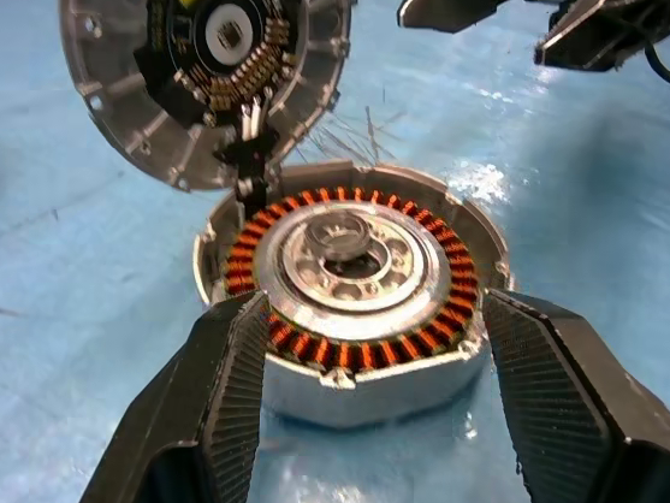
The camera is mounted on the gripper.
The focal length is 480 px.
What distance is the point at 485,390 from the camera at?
14.9cm
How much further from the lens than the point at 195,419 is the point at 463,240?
10.3cm
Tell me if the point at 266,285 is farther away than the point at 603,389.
yes
